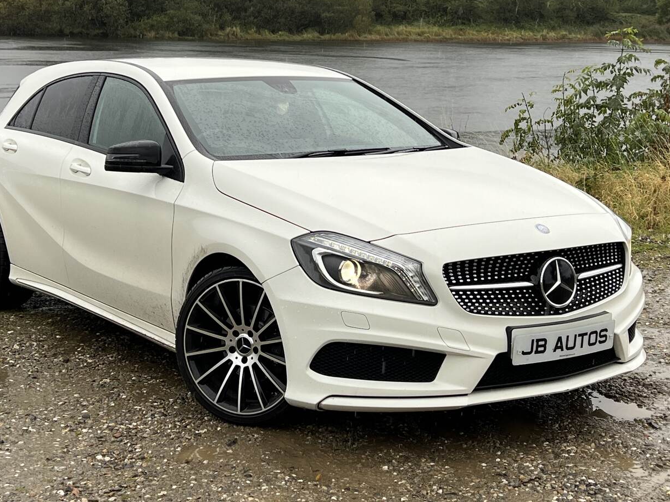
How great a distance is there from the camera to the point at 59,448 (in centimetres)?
418

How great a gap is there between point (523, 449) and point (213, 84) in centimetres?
242

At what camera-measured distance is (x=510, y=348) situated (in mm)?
3892

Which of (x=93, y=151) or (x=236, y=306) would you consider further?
(x=93, y=151)

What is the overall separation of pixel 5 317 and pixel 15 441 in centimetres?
220

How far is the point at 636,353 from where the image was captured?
448cm

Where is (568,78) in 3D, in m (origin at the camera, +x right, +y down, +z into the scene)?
(9.71, -7.20, 41.47)

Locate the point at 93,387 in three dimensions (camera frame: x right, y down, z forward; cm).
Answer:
(-121, 68, 496)

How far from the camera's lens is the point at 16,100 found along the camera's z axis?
6.18 meters

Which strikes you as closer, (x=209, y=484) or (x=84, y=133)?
(x=209, y=484)

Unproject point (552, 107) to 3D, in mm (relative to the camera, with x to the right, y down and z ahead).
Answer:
(6421, -4248, 29470)

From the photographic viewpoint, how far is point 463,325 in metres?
3.84

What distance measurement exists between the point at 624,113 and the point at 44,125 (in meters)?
9.17

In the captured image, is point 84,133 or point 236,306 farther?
point 84,133

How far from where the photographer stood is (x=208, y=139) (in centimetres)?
473

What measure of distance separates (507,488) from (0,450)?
2.08m

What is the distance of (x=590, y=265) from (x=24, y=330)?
11.4 feet

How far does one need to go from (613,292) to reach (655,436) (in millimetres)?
634

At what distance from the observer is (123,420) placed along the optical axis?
4499 mm

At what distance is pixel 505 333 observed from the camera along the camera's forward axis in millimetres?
3886

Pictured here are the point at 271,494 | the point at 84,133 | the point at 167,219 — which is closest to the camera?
the point at 271,494

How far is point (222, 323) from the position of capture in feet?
14.1

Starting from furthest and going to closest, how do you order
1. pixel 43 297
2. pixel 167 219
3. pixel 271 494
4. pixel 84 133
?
pixel 43 297
pixel 84 133
pixel 167 219
pixel 271 494
